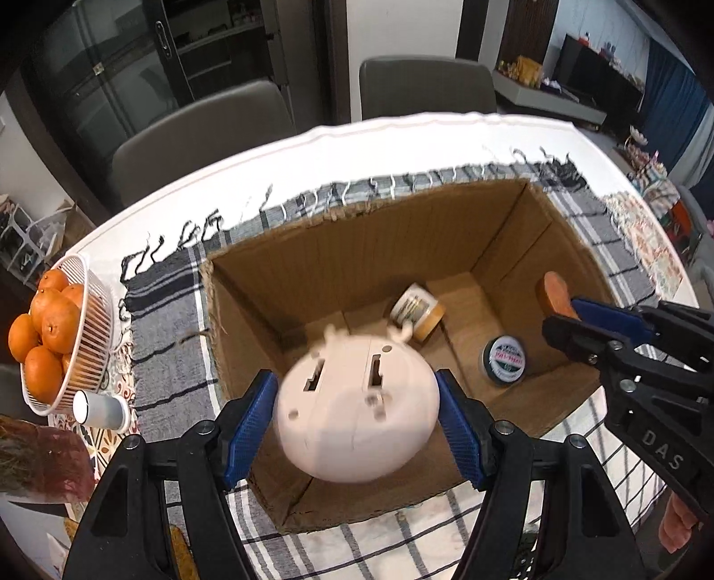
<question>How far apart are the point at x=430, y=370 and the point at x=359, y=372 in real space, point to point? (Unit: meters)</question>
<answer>0.028 meters</answer>
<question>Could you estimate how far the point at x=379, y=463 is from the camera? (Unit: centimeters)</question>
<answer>8.3 centimeters</answer>
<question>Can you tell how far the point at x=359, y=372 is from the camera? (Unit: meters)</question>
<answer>0.100 meters</answer>
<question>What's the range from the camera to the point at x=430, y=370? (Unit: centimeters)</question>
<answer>10.3 centimeters</answer>
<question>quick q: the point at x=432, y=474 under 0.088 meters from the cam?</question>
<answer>Nope</answer>
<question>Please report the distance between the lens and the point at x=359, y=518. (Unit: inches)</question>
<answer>3.4 inches</answer>
